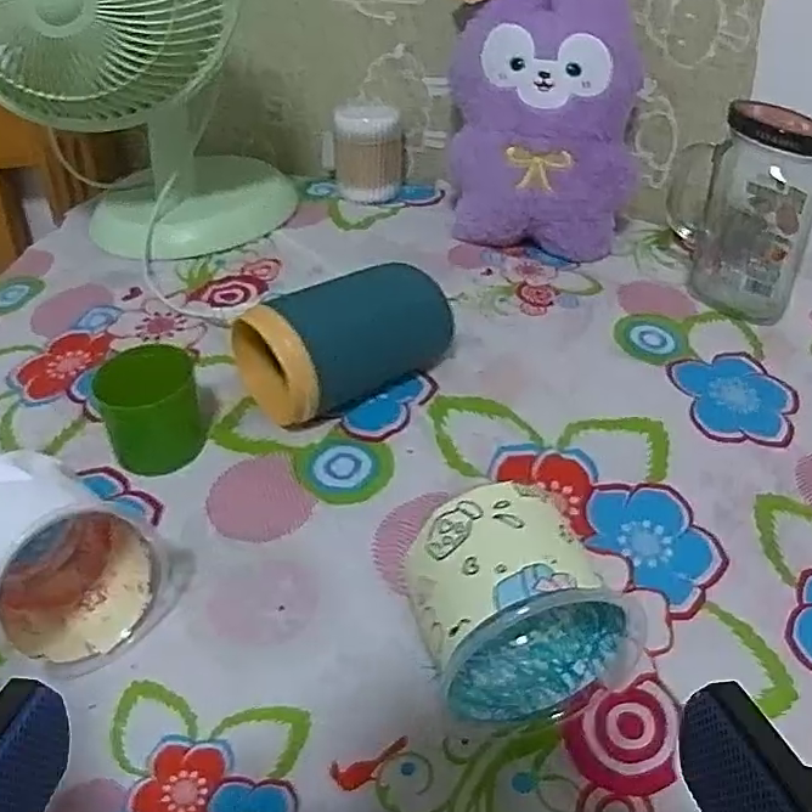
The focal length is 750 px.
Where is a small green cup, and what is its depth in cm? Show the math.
Location: (145, 393)
Edge pixels: (102, 418), (198, 402)
Span in the image = sqrt((198 - 102)^2 + (418 - 402)^2) = 97 px
Actual span: about 4.7 cm
Depth = focal length * actual span / span in the image = 750 * 4.7 / 97 = 36.3 cm
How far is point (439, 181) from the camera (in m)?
0.62
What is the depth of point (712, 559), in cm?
32.1
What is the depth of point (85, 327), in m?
0.47
